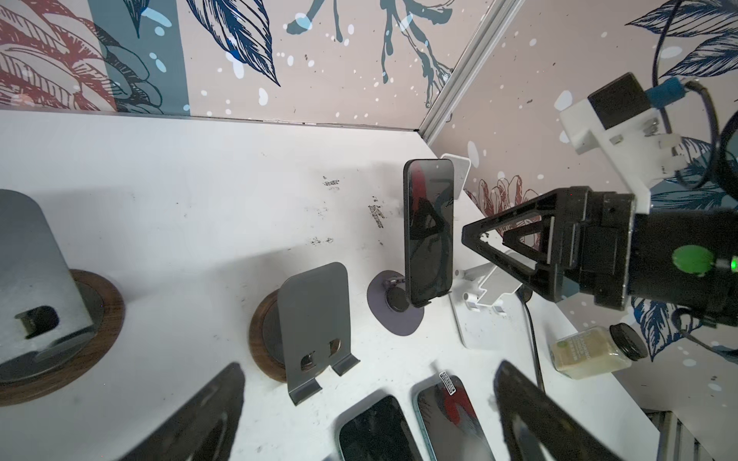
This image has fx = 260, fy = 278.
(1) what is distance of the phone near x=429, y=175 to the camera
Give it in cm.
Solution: Approximately 27 cm.
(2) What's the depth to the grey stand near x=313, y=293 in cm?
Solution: Approximately 22 cm.
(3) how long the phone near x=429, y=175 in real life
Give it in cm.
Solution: Approximately 15 cm.
